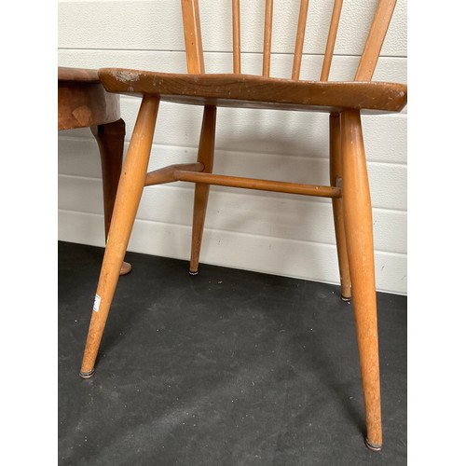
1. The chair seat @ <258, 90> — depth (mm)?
823
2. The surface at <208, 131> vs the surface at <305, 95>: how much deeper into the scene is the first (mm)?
379
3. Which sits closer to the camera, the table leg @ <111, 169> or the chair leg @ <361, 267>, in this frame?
chair leg
